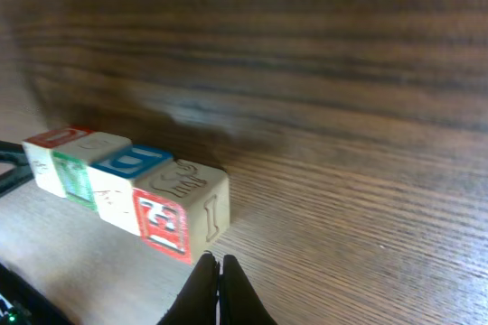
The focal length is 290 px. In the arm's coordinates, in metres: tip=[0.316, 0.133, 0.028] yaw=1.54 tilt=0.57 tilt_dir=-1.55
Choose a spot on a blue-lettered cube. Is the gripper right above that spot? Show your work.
Blue-lettered cube: at (136, 162)
Where the gripper would land: (266, 210)
Error right in the picture ≈ -0.057 m
Error up in the picture ≈ 0.014 m
Picture right, in the arm's axes = (cos(yaw), sin(yaw)) = (cos(1.54), sin(1.54)) = (0.031, 1.000)
Picture up, in the arm's axes = (-sin(yaw), cos(yaw)) = (-1.000, 0.031)
Move = error right × picture right + error up × picture up = -0.057 × (0.031, 1.000) + 0.014 × (-1.000, 0.031) = (-0.016, -0.057) m
Goal = tip + move = (0.316, 0.133) + (-0.016, -0.057) = (0.300, 0.076) m
Distance to move = √((-0.016)² + (-0.057)²) = 0.059 m
Lined up (within 0.02 m)? 0.059 ≥ 0.02, so no
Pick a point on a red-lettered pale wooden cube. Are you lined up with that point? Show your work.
Red-lettered pale wooden cube: at (182, 194)
Where the gripper would land: (266, 210)
Error right in the picture ≈ -0.024 m
Error up in the picture ≈ 0.013 m
Picture right, in the arm's axes = (cos(yaw), sin(yaw)) = (cos(1.54), sin(1.54)) = (0.031, 1.000)
Picture up, in the arm's axes = (-sin(yaw), cos(yaw)) = (-1.000, 0.031)
Move = error right × picture right + error up × picture up = -0.024 × (0.031, 1.000) + 0.013 × (-1.000, 0.031) = (-0.014, -0.024) m
Goal = tip + move = (0.316, 0.133) + (-0.014, -0.024) = (0.302, 0.109) m
Distance to move = √((-0.014)² + (-0.024)²) = 0.028 m
Lined up (within 0.02 m)? 0.028 ≥ 0.02, so no
